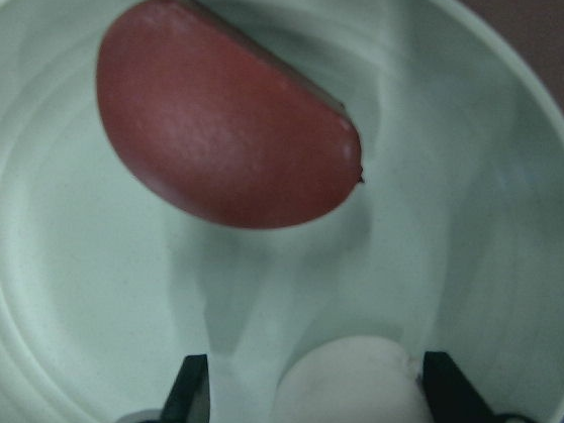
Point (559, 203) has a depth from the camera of 118 millimetres.
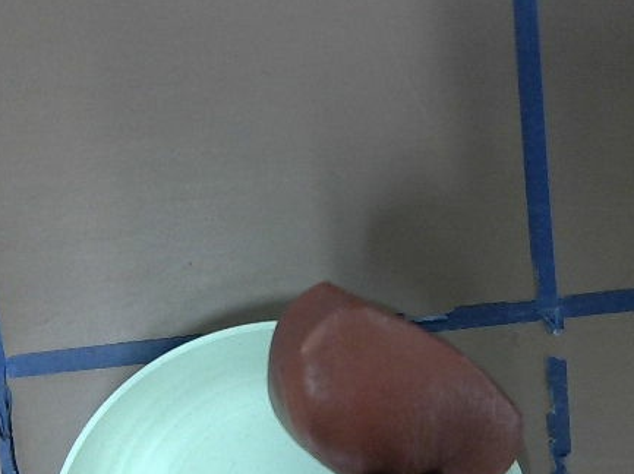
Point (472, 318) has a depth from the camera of 292 millimetres.
